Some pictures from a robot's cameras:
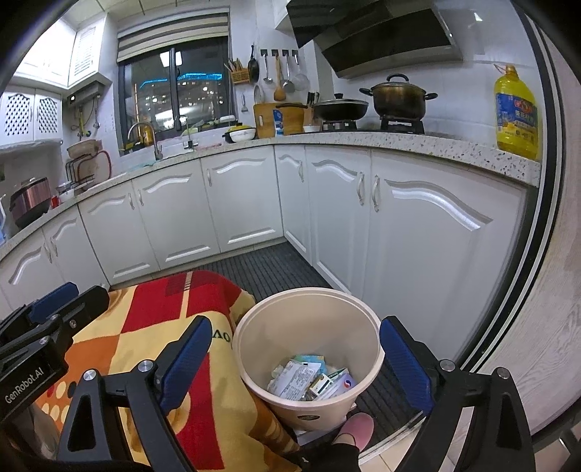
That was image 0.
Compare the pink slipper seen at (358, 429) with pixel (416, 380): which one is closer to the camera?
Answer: Pixel (416, 380).
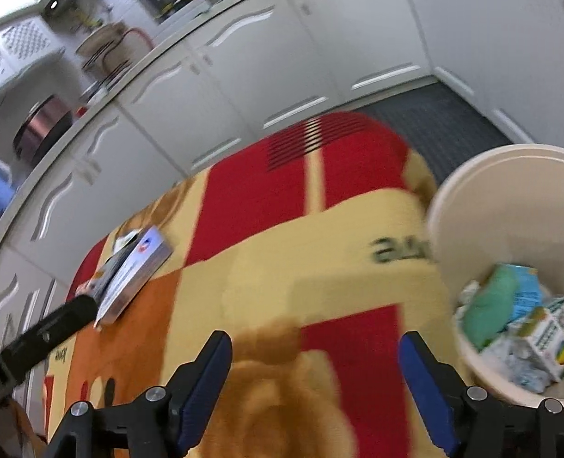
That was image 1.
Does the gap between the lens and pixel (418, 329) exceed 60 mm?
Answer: Yep.
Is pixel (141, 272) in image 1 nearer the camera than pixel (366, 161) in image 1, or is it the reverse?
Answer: Pixel (366, 161) in image 1.
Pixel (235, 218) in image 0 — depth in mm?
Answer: About 1440 mm.
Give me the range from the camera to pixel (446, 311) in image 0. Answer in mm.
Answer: About 455 mm.
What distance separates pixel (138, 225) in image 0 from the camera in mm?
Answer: About 1185 mm.
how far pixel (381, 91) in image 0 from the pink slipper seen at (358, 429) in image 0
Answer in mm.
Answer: About 1153 mm.
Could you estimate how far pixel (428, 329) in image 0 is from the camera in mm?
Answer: About 528 mm.
